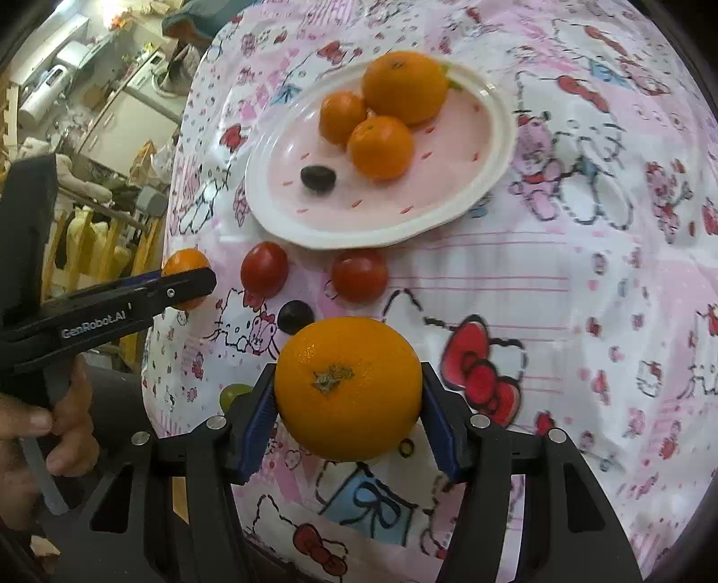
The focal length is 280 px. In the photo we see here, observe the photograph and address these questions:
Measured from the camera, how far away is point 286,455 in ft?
0.487

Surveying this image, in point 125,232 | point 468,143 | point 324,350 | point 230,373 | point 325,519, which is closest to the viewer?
point 324,350

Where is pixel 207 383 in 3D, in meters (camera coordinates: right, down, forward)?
(-0.110, 0.067, 0.190)

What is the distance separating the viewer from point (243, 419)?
0.074 metres

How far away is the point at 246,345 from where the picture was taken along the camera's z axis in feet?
0.615

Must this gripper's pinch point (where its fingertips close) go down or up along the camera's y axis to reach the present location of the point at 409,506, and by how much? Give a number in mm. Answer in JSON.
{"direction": "down", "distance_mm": 67}

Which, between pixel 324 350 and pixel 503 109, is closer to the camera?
pixel 324 350

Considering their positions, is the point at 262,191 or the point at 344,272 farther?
the point at 262,191

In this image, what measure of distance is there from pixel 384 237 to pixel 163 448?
0.422ft

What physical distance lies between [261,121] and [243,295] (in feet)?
0.596

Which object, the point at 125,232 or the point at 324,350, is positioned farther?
the point at 125,232

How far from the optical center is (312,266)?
18.1cm

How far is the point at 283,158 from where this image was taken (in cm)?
20.8

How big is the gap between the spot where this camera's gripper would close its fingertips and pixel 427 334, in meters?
0.044

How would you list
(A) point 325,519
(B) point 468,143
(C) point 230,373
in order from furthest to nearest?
(C) point 230,373 → (B) point 468,143 → (A) point 325,519

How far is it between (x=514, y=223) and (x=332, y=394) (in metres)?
0.120

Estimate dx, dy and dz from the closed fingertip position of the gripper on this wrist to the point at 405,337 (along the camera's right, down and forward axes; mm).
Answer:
(29, -16, 14)

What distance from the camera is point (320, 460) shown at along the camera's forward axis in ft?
0.455

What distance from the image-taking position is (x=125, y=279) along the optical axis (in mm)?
159

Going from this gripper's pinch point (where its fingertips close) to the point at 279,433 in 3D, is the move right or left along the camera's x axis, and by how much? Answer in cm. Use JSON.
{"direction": "left", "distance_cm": 4.5}

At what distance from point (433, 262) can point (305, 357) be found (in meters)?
0.087

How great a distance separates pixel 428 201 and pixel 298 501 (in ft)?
0.642

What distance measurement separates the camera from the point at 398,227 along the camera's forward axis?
136 mm

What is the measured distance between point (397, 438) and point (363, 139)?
0.157m

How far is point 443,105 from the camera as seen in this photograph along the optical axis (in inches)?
6.30

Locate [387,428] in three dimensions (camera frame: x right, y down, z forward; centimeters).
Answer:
(1.3, 4.4, 8.6)

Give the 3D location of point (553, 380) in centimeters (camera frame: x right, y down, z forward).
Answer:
(9.2, 3.7, 9.5)
